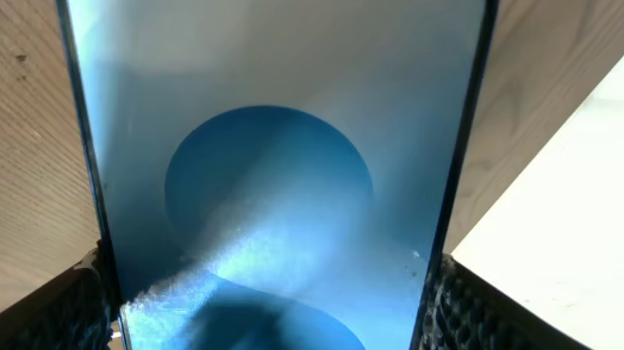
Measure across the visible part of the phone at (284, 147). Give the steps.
Physical span ≈ 7.4 cm
Opposite edges: (85, 147), (465, 147)
Apparent span = 465 − 85 = 380 px
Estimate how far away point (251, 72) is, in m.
0.07
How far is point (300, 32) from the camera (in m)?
0.07
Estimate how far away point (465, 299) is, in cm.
7.5
